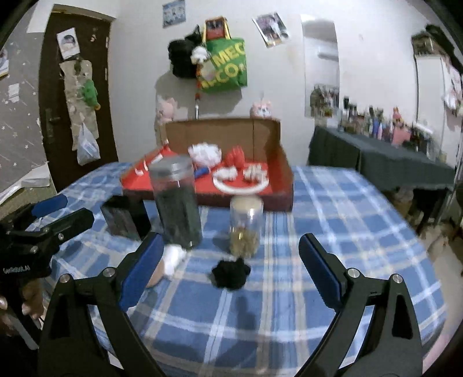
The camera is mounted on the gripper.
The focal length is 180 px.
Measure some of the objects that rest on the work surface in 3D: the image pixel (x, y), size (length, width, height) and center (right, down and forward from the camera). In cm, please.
1. black pom-pom: [230, 275], [4.0, 2.9, 2.9], [-0.1, 10.0, 19.0] cm

